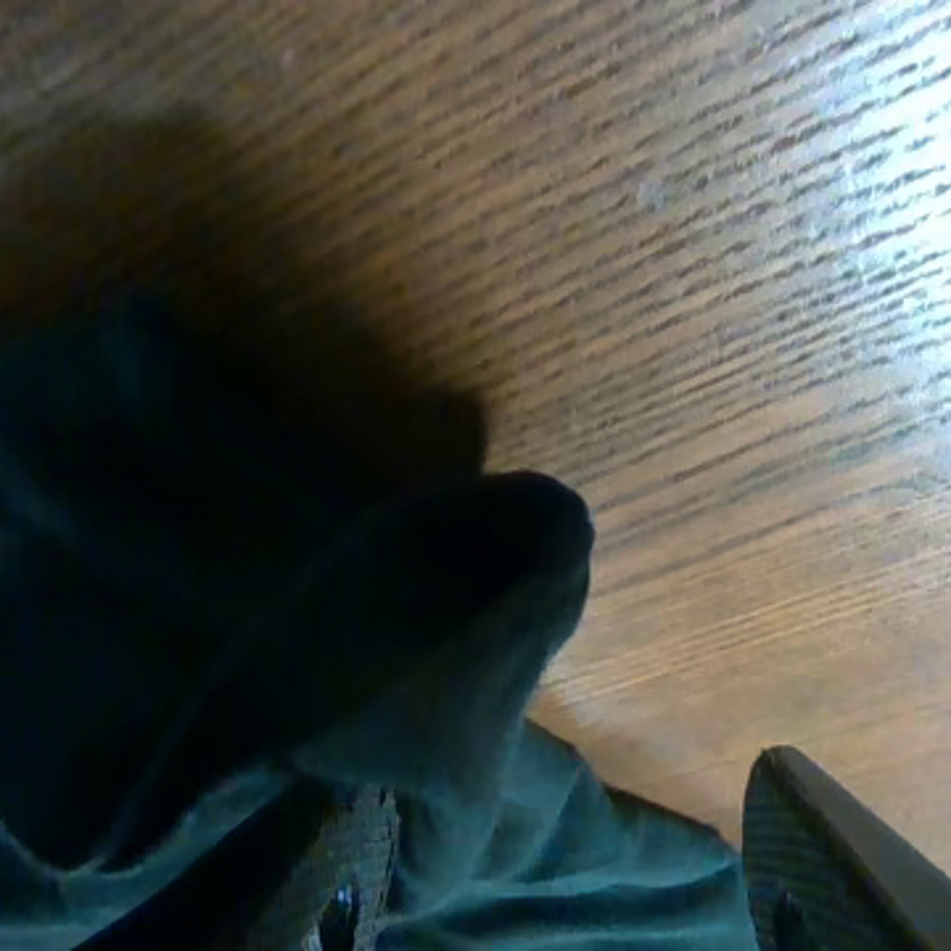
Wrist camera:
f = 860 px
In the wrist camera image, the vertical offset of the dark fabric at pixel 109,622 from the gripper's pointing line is 0.017 m up.
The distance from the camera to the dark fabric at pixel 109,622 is 0.094 m.
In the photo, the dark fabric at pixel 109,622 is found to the left of the gripper.
